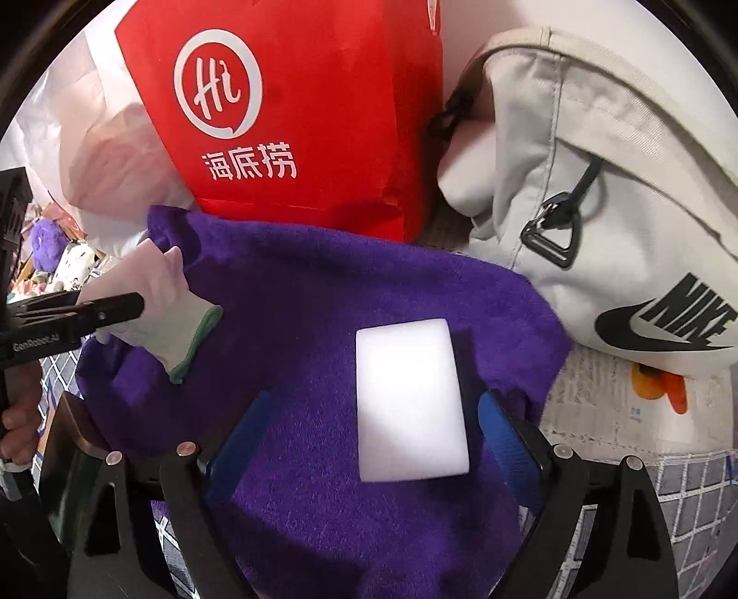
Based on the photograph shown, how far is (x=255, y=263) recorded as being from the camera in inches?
8.77

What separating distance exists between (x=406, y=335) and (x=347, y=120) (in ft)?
0.387

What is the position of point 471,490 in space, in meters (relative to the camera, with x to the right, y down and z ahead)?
(0.048, 0.087, 0.115)

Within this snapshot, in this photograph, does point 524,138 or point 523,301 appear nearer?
point 524,138

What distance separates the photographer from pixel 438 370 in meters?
0.133

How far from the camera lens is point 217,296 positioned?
21.4 centimetres

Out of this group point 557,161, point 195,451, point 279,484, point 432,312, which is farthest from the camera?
point 432,312

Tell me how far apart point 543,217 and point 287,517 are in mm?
217

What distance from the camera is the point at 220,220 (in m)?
0.221

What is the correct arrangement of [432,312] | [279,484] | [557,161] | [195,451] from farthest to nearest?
1. [432,312]
2. [279,484]
3. [557,161]
4. [195,451]

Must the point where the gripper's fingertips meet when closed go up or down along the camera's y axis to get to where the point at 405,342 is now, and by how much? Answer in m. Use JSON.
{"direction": "up", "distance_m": 0.022}

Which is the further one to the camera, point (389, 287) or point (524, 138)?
point (389, 287)

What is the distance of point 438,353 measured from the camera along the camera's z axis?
138 millimetres

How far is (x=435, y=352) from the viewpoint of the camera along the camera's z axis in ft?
0.453

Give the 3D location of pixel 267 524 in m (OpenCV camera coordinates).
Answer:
(-0.062, 0.122, 0.122)

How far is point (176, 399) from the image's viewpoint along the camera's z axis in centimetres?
16.7

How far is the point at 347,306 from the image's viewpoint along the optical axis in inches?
7.57

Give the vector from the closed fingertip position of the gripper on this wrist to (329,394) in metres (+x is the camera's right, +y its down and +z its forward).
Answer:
(-0.029, 0.012, 0.034)

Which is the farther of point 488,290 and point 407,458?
point 488,290

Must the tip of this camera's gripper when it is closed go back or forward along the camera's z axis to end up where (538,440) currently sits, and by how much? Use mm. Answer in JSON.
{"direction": "back", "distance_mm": 56}

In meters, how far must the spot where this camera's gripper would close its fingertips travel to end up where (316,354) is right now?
0.063

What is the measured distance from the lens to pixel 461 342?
15.5cm

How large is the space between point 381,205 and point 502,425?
0.139 meters

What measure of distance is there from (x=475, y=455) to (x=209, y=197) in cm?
29.0

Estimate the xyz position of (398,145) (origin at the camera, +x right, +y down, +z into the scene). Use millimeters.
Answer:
(13, -90, 133)

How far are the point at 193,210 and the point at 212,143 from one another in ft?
0.391

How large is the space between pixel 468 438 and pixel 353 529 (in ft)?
0.259
